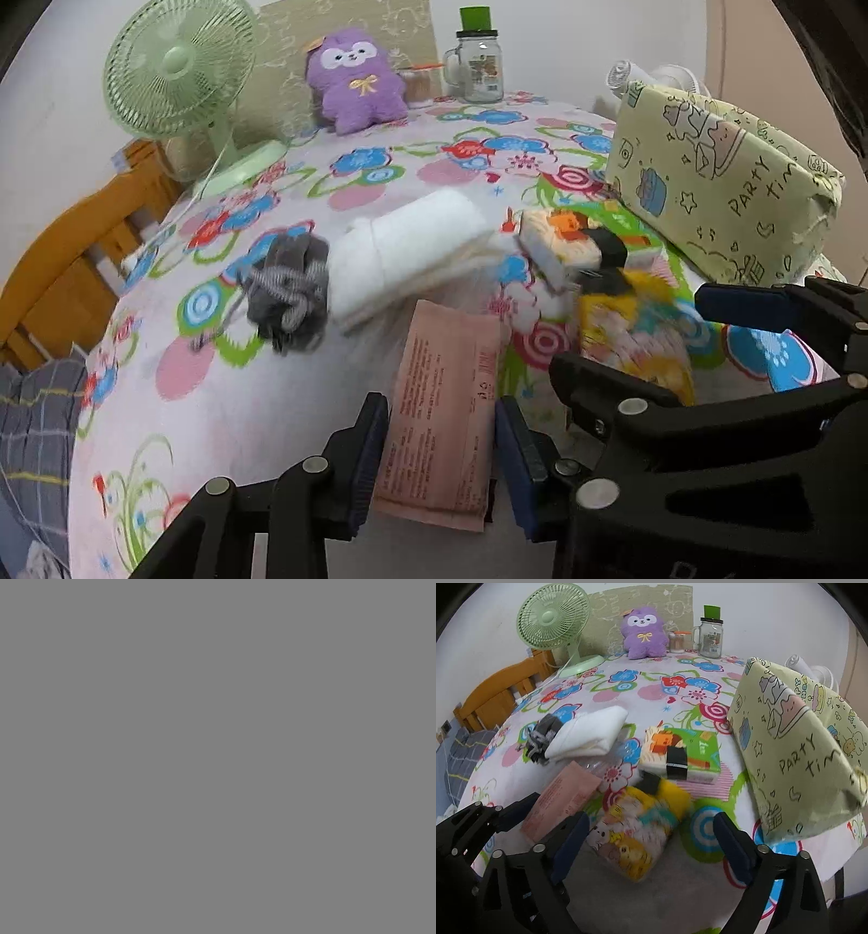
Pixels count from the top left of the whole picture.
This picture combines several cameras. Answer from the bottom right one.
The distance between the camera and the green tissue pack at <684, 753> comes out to 14.3 centimetres.
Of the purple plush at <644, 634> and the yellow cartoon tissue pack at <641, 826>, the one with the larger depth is the purple plush.
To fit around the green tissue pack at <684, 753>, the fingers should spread 7.0 centimetres.
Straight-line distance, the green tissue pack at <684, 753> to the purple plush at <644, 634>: 45.4 centimetres.
